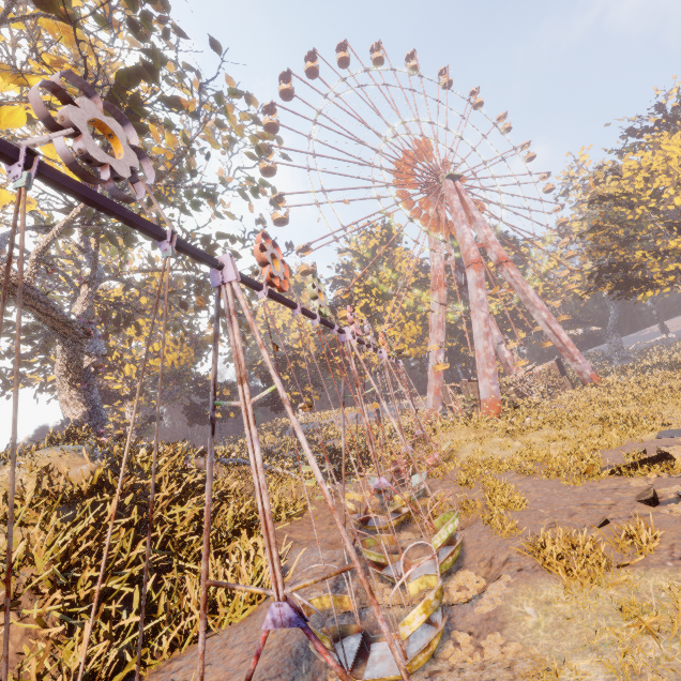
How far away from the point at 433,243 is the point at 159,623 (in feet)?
132

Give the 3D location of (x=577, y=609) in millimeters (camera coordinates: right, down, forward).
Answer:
(3756, 4263, 5427)

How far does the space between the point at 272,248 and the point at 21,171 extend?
14.4 ft

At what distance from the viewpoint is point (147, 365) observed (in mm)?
38378

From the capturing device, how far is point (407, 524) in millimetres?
11619

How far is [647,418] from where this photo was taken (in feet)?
52.2

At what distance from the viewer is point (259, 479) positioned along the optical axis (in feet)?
14.0

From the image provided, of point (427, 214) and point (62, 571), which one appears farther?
point (427, 214)

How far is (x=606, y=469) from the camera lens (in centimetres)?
1130

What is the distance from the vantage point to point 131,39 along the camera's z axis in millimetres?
16637

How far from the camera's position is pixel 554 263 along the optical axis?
7443 centimetres

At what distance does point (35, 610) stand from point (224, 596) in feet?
10.9

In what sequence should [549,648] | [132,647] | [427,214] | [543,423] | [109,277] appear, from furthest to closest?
[427,214] → [109,277] → [543,423] → [132,647] → [549,648]

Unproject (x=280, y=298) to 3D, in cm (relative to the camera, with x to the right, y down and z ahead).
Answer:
(-113, -80, 643)

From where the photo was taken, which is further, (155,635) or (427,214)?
(427,214)

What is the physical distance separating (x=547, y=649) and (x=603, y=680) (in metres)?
1.12

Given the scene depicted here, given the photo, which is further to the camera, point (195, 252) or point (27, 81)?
point (27, 81)

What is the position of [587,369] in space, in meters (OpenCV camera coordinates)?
(25.44, 3.02, 35.31)

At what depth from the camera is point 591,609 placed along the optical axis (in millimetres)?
5290

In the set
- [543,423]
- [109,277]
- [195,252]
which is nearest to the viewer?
[195,252]

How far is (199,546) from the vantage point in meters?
9.44

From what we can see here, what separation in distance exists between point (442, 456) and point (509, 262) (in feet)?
88.7

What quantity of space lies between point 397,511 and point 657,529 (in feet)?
22.2
